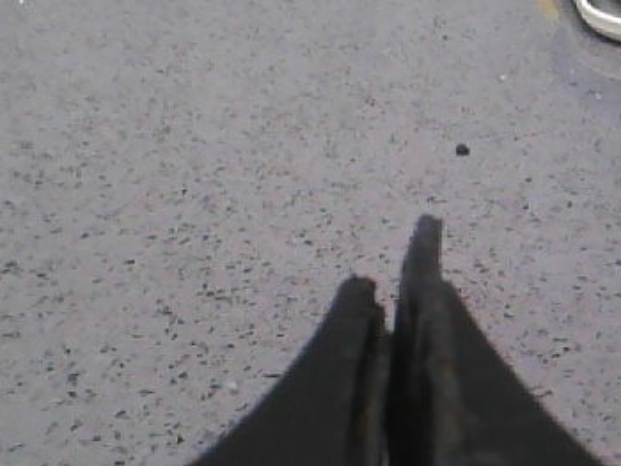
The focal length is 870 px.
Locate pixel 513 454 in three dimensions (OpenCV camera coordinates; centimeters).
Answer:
(1.8, 1.9, 7.6)

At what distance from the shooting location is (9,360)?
0.778 ft

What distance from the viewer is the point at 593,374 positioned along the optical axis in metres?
0.231

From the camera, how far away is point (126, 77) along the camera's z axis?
0.386 metres

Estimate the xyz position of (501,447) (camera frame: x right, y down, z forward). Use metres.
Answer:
(0.017, 0.019, 0.077)

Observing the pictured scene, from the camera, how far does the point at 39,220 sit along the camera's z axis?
0.291 m

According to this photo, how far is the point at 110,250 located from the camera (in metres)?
0.277

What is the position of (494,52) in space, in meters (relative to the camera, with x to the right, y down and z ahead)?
(0.091, -0.090, 0.422)

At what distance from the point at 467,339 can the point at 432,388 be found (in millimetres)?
11

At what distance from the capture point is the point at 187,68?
397mm

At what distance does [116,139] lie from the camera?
13.31 inches

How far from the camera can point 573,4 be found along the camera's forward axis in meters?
0.485

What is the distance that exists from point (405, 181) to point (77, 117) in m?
0.134

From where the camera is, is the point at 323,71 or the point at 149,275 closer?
the point at 149,275

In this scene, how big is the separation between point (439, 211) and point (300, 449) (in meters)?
0.227

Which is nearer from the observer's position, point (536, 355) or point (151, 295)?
point (536, 355)

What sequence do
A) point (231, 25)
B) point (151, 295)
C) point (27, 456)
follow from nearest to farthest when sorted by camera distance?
point (27, 456)
point (151, 295)
point (231, 25)

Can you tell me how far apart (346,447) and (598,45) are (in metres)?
0.400

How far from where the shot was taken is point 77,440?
0.705 ft

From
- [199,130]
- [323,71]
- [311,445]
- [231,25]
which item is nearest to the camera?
[311,445]

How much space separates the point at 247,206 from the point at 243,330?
0.064m

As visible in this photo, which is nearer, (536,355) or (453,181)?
(536,355)

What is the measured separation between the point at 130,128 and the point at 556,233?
0.168 metres
